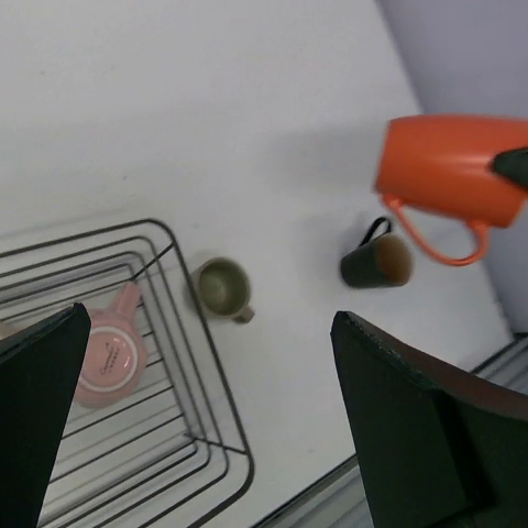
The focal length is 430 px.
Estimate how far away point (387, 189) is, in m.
0.344
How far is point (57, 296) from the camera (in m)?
0.433
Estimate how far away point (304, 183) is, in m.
0.604
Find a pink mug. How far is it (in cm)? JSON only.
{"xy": [116, 356], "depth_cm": 31.7}
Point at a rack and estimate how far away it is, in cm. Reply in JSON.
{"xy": [163, 457], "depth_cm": 44.7}
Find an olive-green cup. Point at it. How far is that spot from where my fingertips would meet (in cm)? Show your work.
Where the fingertips would meet: pixel (208, 318), depth ≈ 14.9 cm
Olive-green cup: pixel (221, 281), depth ≈ 50.0 cm
Forward = object depth - fingertip depth = 50.0 - 14.9 = 35.1 cm
Right of the fingertips ≈ 0.1 cm
Down from the fingertips ≈ -0.1 cm
Total distance = sqrt(forward^2 + right^2 + down^2) = sqrt(35.1^2 + 0.1^2 + (-0.1)^2) = 35.1 cm
